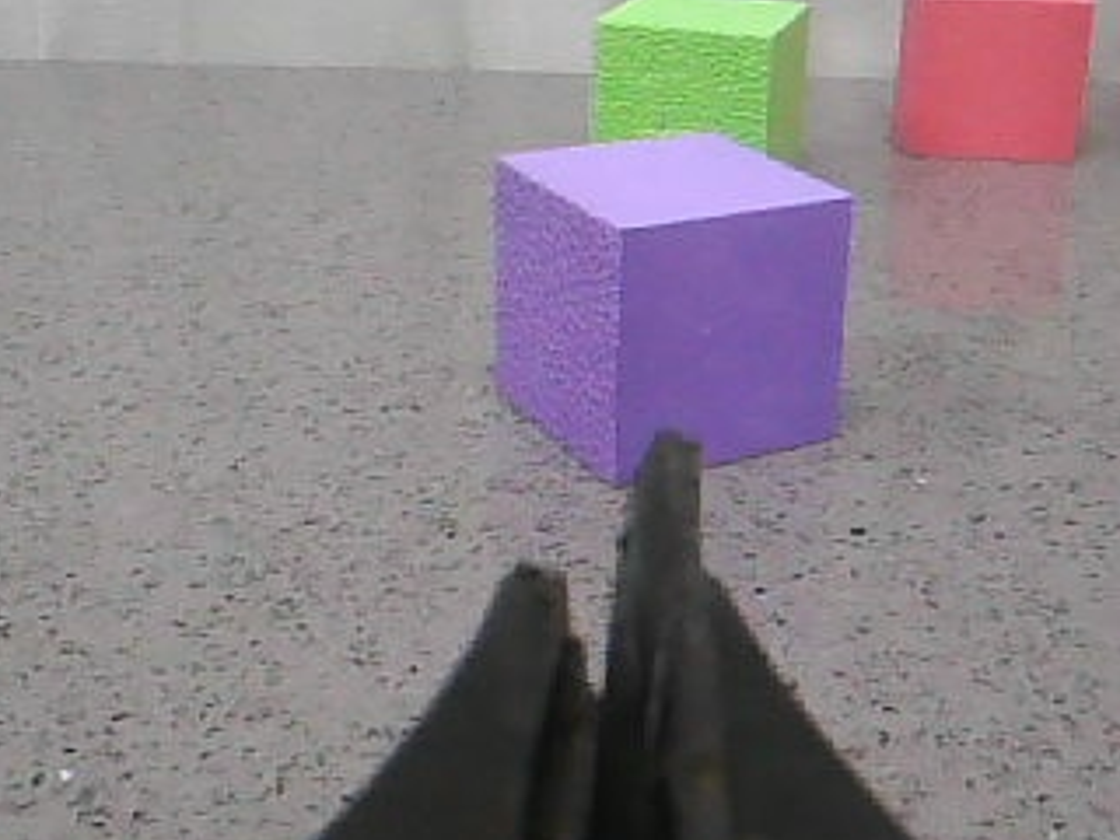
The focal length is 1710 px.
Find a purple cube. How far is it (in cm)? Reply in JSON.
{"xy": [670, 271], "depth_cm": 36.0}
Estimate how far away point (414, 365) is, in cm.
43.6
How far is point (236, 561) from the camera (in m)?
0.34
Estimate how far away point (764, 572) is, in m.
0.34
